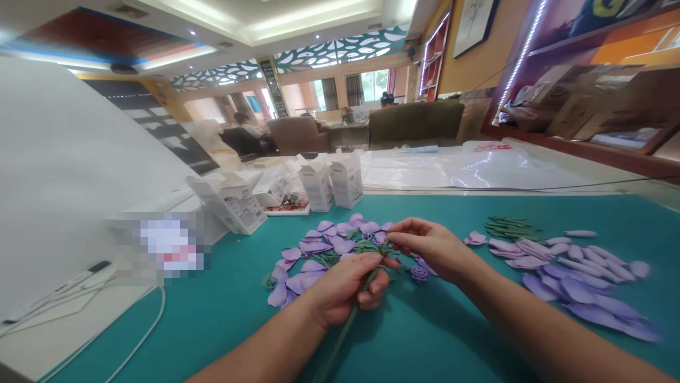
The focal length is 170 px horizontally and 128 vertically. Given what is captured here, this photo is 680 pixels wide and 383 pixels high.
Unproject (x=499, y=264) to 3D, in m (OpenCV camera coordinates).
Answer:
(0.296, 0.179, 0.321)

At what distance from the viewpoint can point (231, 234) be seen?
49.4 cm

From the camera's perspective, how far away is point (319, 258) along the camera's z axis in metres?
0.368

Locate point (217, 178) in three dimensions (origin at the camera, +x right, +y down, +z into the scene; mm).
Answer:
(-324, -44, 456)

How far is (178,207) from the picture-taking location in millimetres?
462

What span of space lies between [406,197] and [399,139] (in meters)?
1.317

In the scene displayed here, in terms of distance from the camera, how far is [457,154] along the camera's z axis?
2.931 feet

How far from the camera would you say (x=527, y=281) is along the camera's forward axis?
0.278m

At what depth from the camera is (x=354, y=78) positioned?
17.045 feet

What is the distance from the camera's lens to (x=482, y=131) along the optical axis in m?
1.280

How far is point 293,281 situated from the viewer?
1.059 ft

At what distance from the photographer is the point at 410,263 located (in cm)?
33.1

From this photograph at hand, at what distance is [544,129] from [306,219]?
1134mm

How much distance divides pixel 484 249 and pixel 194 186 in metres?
0.645

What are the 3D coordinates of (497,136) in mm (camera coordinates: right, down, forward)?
(1015, -471, 1108)

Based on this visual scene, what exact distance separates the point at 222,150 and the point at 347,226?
959 millimetres

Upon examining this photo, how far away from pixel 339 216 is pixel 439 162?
665 mm
